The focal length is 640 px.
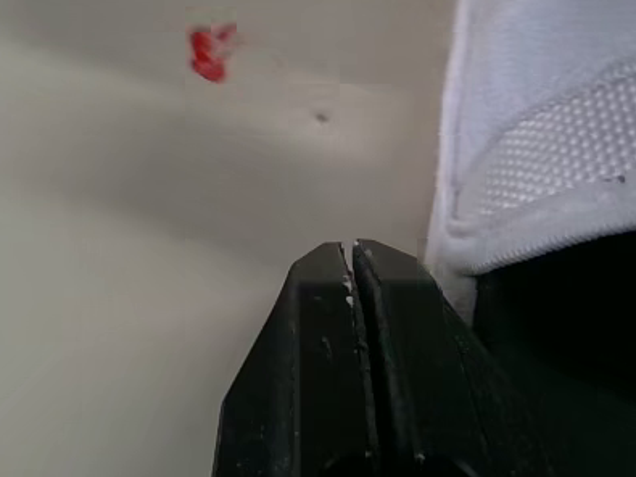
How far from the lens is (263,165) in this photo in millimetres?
119

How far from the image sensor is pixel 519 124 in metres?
0.097

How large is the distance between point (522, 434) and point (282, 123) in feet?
0.259

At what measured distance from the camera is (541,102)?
96 millimetres

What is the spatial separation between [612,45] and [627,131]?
0.045ft

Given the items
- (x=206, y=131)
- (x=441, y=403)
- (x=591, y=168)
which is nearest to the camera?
(x=441, y=403)

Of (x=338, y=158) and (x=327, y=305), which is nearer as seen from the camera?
(x=327, y=305)

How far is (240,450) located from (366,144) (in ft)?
0.253

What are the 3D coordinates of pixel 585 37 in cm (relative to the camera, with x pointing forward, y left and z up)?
(9.4, -4.0, 3.0)

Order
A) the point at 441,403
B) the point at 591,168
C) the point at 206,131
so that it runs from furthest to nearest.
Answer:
the point at 206,131, the point at 591,168, the point at 441,403

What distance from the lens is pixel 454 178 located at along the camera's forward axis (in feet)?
0.350

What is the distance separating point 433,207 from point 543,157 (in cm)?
2.5

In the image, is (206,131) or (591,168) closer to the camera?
(591,168)

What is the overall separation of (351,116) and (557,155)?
48 mm

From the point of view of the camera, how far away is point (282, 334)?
71 mm

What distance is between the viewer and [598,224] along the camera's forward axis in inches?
3.32

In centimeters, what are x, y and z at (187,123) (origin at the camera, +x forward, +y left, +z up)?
(12.0, 2.5, 2.2)

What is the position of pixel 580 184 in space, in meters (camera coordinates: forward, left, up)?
(0.086, -0.035, 0.007)

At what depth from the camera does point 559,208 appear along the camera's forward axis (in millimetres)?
87

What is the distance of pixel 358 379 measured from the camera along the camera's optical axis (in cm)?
6.5

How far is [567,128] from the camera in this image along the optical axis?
0.091 metres
